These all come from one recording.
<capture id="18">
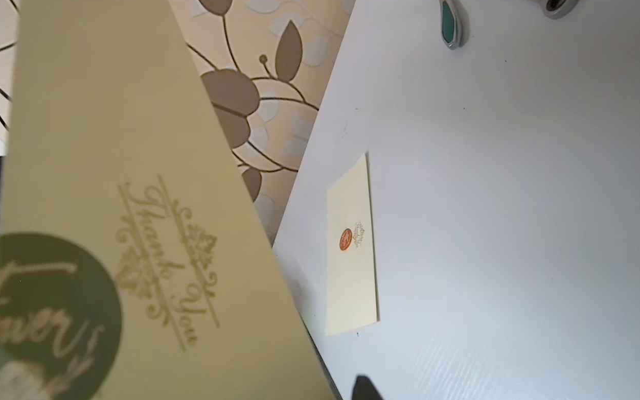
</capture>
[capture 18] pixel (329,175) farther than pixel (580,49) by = 32.2 centimetres
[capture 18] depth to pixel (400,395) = 33.4 centimetres
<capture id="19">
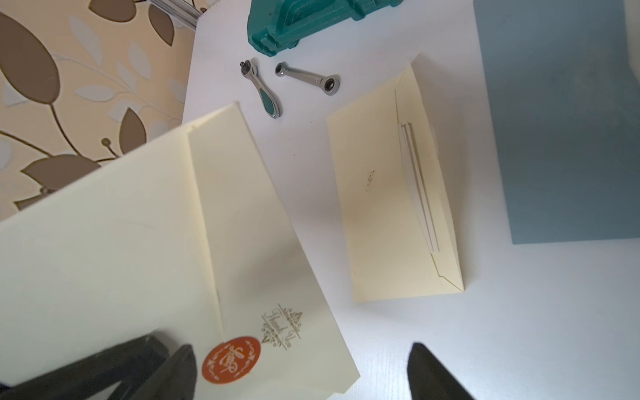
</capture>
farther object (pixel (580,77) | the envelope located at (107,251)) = pixel (580,77)
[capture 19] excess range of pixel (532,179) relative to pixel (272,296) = 8.1 centimetres
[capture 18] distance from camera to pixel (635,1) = 25.0 centimetres
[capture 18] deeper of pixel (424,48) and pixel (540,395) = pixel (424,48)
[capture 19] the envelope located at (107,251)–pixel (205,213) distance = 4.0 centimetres
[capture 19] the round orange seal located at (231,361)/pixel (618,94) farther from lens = pixel (618,94)
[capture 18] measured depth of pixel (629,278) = 21.5 centimetres
